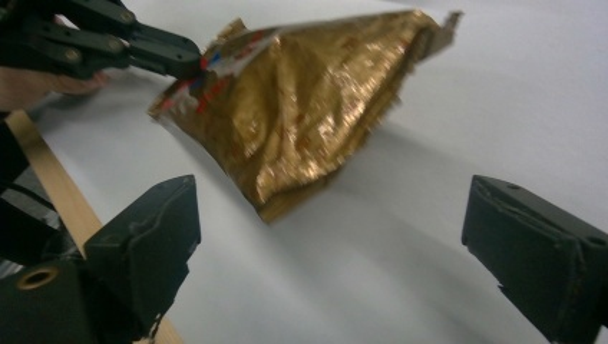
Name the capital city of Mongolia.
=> Ulaanbaatar
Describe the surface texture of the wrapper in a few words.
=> Shiny, crinkled and foil-like
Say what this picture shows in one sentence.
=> A crumpled, shiny gold packet is held by a dark gripper above a white surface, with two dark gripper jaws in the foreground.
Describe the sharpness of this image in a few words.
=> Somewhat blurry and soft
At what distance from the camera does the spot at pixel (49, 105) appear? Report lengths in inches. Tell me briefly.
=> It's roughly 10.9 inches from the lens.
